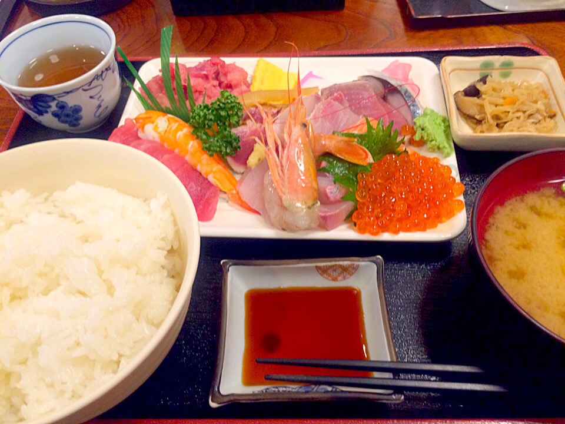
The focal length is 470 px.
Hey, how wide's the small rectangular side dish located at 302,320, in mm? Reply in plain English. The breadth of the small rectangular side dish located at 302,320 is about 106 mm.
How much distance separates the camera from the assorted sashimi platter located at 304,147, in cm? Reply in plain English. Relative to the camera, the assorted sashimi platter located at 304,147 sits at a depth of 36.1 cm.
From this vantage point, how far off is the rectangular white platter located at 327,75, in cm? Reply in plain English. The estimated depth of the rectangular white platter located at 327,75 from the camera is 42.8 cm.
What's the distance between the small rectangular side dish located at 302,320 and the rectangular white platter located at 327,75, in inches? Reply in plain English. In the real scene, the small rectangular side dish located at 302,320 and the rectangular white platter located at 327,75 are separated by 9.2 in, point to point.
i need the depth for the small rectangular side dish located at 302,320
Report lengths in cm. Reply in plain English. The camera is separated from the small rectangular side dish located at 302,320 by 29.3 cm.
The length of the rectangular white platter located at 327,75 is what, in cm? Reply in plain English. The overall length of the rectangular white platter located at 327,75 works out to 28.3 cm.
